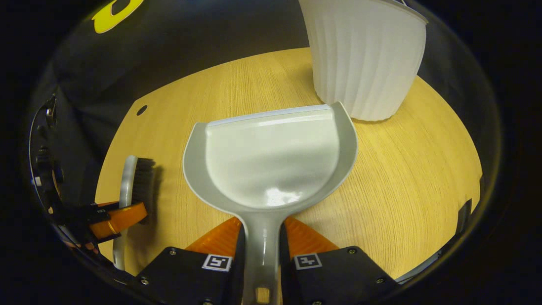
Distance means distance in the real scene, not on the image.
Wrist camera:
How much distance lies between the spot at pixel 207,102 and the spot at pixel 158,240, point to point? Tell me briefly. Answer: About 313 mm.
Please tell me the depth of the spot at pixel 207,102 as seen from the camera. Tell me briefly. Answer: About 313 mm from the camera.
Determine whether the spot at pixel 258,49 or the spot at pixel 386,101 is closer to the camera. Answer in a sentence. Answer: The spot at pixel 386,101 sits closer.
